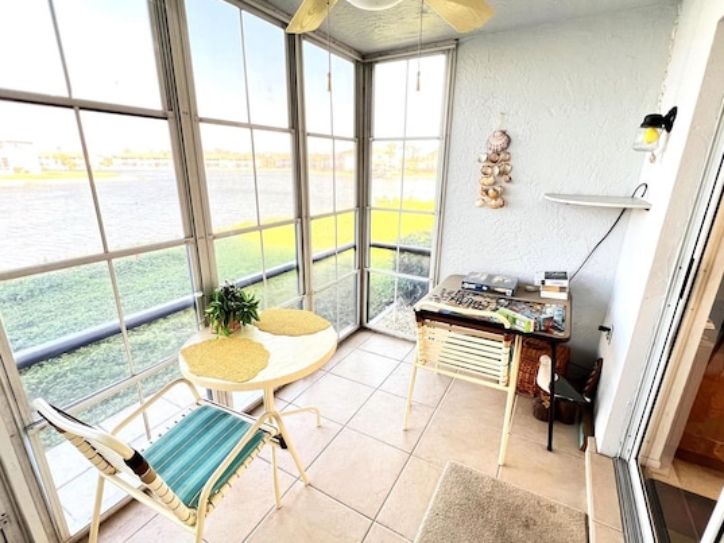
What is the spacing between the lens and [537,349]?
86.7 inches

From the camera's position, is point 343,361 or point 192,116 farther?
point 343,361

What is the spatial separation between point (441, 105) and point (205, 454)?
2662 millimetres

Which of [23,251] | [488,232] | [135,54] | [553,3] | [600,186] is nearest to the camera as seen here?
[23,251]

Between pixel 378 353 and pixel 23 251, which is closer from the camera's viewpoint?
pixel 23 251

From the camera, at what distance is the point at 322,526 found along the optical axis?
1509mm

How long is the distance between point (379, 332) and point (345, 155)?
1.71 meters

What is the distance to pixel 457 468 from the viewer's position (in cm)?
180

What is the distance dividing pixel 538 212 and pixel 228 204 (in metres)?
2.08

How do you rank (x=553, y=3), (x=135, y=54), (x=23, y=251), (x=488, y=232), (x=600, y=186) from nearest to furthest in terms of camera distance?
1. (x=23, y=251)
2. (x=135, y=54)
3. (x=553, y=3)
4. (x=600, y=186)
5. (x=488, y=232)

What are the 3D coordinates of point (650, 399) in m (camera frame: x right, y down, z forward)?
(1.35, 0.60, 1.55)

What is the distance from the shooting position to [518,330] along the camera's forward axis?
1.71 meters

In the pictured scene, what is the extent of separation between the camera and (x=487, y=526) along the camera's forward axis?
1489mm

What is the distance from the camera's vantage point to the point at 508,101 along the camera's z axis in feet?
7.64

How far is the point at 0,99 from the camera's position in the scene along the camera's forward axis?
1095 mm

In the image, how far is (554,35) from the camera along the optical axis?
6.96 feet

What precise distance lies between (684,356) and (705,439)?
0.36 metres

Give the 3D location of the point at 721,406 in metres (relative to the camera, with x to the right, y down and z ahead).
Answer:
(1.50, 0.57, 1.38)

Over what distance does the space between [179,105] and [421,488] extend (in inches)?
87.0

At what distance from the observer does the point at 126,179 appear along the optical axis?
4.67 feet

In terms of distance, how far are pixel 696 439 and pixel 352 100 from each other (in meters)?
2.97

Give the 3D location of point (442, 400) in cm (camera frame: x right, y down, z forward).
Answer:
(58, 93, 236)

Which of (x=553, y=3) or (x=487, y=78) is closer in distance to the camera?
(x=553, y=3)
